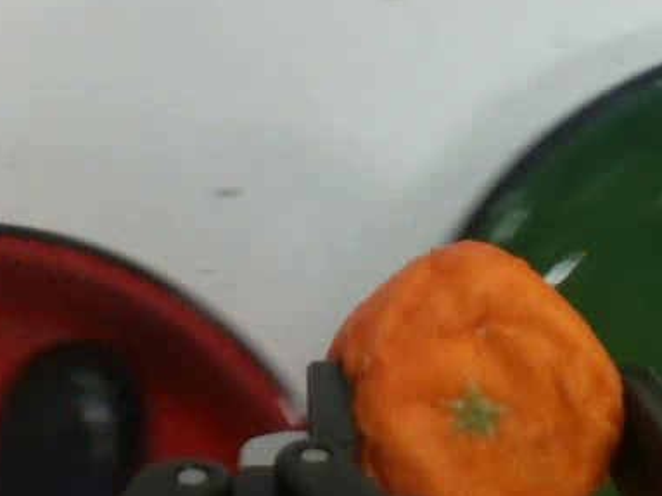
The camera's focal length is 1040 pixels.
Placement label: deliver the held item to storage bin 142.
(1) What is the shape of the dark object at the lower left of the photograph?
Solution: The dark object has a rounded, oval shape.
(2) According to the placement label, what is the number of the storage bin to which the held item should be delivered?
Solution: Bin 142
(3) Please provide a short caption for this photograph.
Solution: A gripper holds an orange fruit between a red dish and a green dish.
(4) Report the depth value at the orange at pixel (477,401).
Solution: 163 millimetres
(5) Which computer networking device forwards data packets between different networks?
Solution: A router
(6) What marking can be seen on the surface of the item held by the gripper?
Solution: A small green star-like mark
